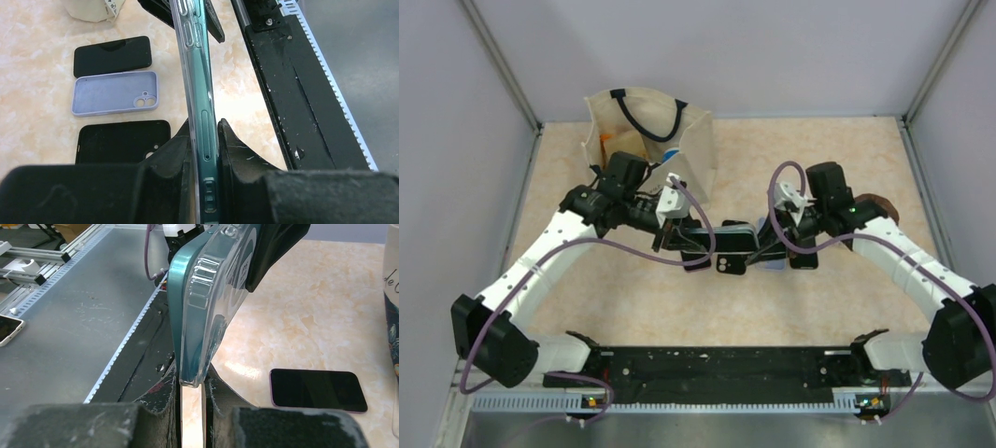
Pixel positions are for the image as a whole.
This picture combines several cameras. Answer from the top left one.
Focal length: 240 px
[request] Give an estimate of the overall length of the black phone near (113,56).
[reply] Around 14.7cm.
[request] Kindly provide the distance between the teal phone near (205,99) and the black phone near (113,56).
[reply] Around 40.9cm.
